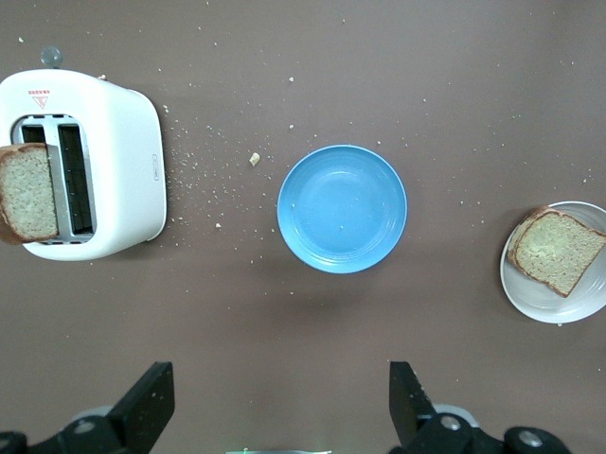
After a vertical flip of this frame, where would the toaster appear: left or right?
left

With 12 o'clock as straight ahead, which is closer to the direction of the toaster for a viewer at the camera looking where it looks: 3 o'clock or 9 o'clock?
9 o'clock

